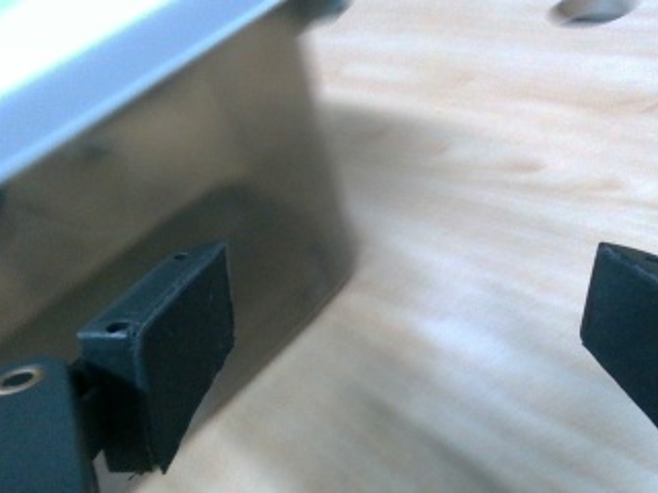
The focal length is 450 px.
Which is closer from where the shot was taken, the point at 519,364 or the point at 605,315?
the point at 605,315

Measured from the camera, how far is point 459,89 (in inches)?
10.61

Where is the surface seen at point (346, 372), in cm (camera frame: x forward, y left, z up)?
(17.0, -0.7, -4.8)

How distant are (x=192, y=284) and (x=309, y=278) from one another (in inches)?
4.95

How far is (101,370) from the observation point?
0.217 feet

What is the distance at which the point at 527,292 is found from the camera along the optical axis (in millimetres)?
168

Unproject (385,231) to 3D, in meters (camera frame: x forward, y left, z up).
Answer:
(0.211, -0.027, 0.007)

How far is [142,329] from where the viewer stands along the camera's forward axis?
6.6 centimetres

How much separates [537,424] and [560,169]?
123 millimetres

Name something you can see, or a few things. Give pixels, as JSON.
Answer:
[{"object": "box", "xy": [134, 155]}]

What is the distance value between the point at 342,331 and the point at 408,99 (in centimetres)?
16.5

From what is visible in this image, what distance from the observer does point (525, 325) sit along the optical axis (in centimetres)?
16.0

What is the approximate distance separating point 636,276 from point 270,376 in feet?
0.449

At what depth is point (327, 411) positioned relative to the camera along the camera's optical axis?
163mm

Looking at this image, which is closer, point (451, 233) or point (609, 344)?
point (609, 344)

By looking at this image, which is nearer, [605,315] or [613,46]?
[605,315]

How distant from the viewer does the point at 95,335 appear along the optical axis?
6.5 centimetres

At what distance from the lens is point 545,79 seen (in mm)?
252
